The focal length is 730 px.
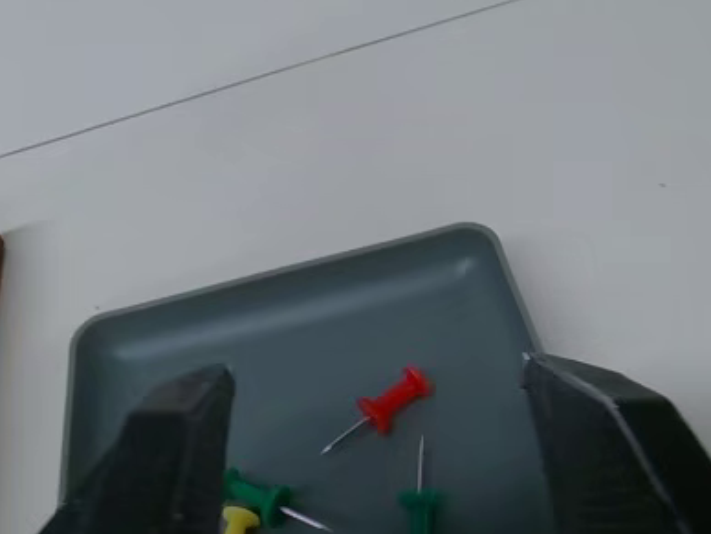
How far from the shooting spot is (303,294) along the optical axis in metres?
0.174

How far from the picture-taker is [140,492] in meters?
0.066

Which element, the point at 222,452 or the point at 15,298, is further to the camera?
the point at 15,298

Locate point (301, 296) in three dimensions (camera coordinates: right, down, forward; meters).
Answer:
(-0.013, 0.007, 0.174)

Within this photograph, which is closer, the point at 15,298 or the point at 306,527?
the point at 306,527

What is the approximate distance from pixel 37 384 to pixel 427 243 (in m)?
0.100

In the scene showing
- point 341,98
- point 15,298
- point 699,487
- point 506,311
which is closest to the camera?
point 699,487

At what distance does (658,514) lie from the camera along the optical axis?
2.56 inches

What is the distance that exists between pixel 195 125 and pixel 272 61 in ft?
0.119

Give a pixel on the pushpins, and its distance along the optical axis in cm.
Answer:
(396,399), 15.1 cm

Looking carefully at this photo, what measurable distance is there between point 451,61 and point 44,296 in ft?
0.454

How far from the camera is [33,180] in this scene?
222mm

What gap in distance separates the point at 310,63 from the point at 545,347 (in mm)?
129

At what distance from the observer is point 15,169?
228mm

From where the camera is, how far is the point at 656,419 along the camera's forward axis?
0.243 feet

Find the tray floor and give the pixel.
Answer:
(283, 345)

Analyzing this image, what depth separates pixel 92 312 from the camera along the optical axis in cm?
18.4

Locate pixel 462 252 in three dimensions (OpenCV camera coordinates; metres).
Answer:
(0.025, -0.003, 0.174)

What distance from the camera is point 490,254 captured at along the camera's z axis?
170 millimetres
